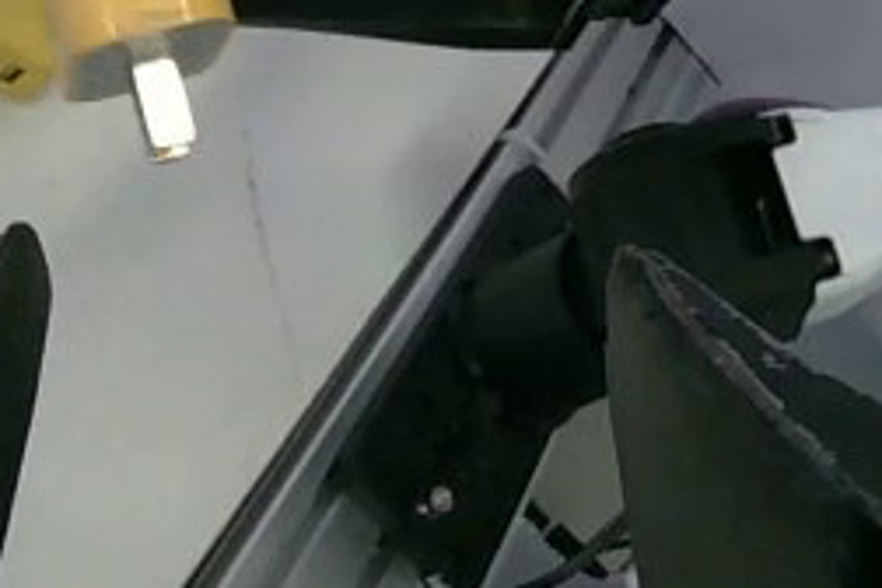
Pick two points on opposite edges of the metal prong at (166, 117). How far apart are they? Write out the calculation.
Real size ≈ 1.6 cm
Edge pixels: (150, 56), (177, 157)
Size in the image = √((177 - 150)² + (157 - 56)²) = 105 px
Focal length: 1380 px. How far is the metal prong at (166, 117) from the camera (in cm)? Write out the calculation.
Distance = focal length · real size / size in the image = 1380 · 1.6 / 105 = 21.0 cm
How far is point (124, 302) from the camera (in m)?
0.455
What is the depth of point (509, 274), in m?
0.515
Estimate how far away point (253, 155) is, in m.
0.525
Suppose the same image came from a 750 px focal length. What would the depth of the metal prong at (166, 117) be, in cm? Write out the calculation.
Distance = focal length · real size / size in the image = 750 · 1.6 / 105 = 11.4 cm
